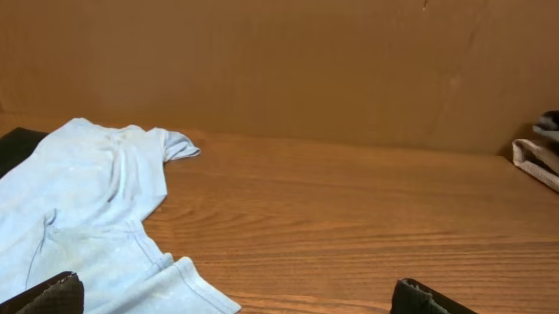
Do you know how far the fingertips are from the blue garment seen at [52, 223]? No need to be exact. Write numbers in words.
Thirty centimetres.
